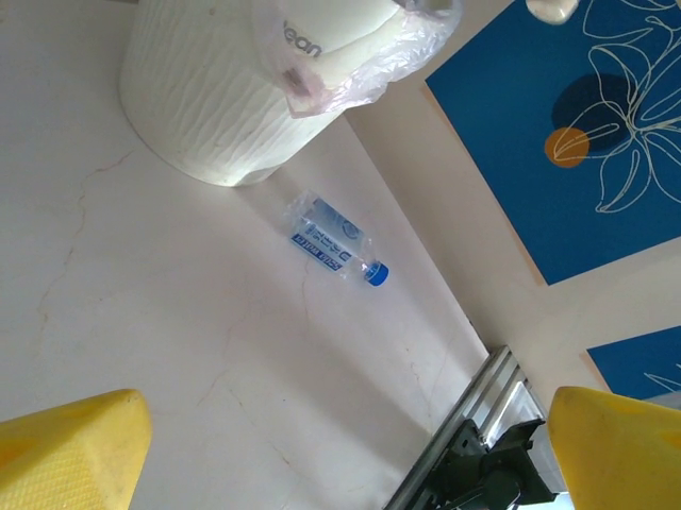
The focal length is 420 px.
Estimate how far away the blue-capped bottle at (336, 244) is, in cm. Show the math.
Actual size ≈ 6.5 cm
Edge pixels: (322, 263), (352, 223)
Size in pixels = sqrt((352 - 322)^2 + (263 - 223)^2) = 50 px
Distance = focal length * actual size / size in pixels = 420 * 6.5 / 50 = 54.6 cm
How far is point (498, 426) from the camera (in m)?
0.666
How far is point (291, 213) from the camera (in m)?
0.567
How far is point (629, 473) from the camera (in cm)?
6.9
